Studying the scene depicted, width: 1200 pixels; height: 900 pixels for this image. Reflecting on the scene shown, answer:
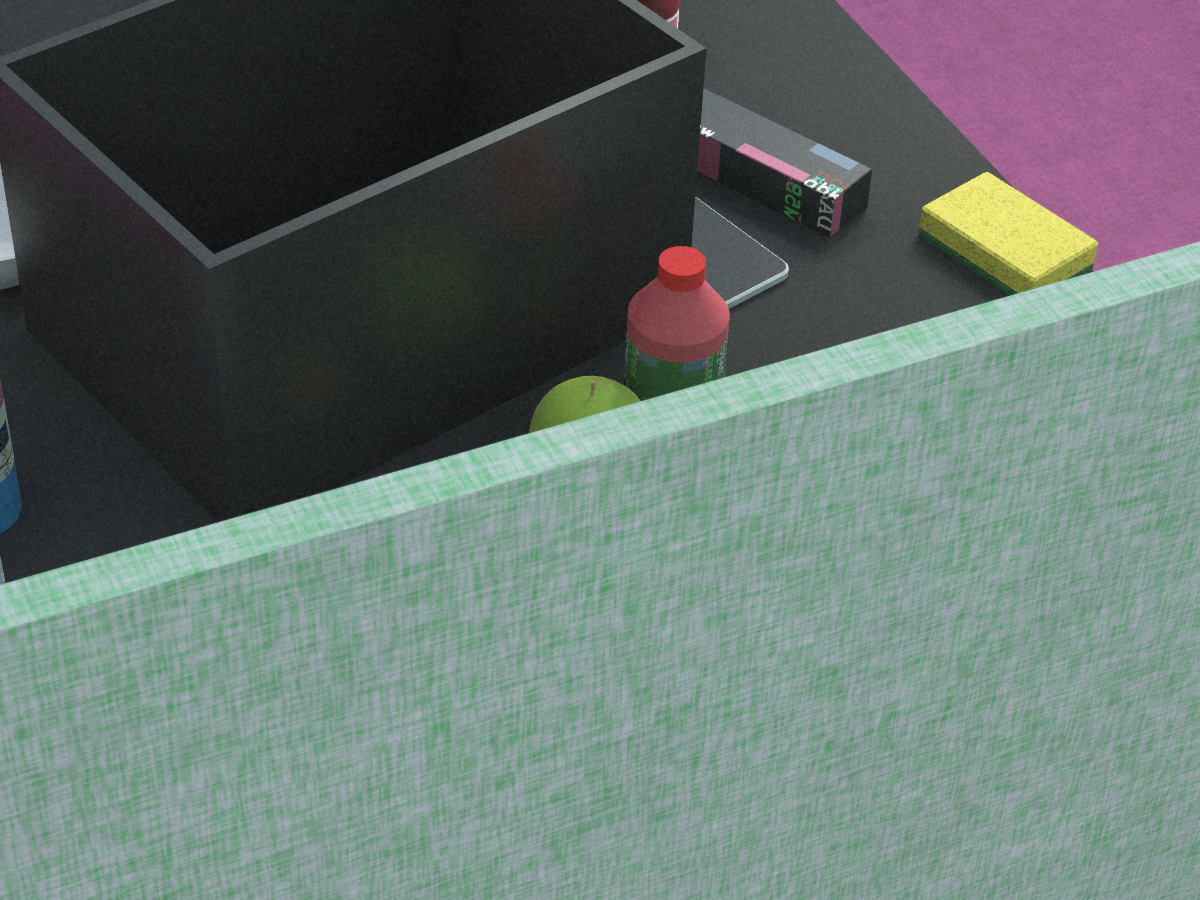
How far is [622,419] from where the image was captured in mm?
892

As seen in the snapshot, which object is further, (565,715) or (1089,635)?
(1089,635)

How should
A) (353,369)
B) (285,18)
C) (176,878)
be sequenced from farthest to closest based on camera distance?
(285,18) → (353,369) → (176,878)

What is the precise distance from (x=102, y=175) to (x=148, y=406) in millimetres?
171

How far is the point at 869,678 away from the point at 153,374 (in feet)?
2.211

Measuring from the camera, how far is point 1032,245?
1786 millimetres

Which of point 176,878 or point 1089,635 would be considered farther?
point 1089,635

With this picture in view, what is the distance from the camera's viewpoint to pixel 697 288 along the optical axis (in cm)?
158.2

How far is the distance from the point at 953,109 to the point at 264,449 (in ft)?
6.995

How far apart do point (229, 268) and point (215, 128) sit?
30.7 centimetres

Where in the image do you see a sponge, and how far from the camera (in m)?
(1006, 236), 1.793 m

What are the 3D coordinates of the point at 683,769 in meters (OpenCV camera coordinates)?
(0.034, 0.132, 1.024)

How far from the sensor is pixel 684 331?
158.1 centimetres

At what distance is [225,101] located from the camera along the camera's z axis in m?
1.711

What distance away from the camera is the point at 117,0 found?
2.027 m

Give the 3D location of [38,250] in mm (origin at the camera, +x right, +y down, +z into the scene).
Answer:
(-370, -131, 1638)

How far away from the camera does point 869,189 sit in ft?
6.049

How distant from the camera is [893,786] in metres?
1.103
